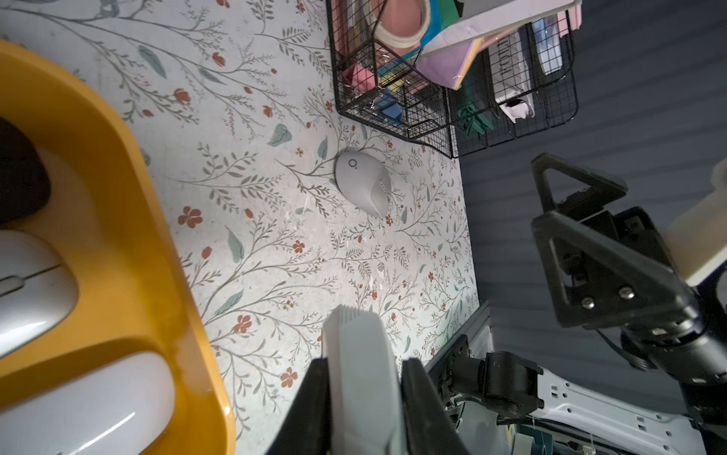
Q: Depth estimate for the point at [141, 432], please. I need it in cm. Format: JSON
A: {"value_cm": 14.9}
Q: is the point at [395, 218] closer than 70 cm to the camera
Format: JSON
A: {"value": true}
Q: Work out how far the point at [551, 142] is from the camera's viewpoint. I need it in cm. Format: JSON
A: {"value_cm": 63.0}
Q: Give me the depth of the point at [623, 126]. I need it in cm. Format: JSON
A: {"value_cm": 55.1}
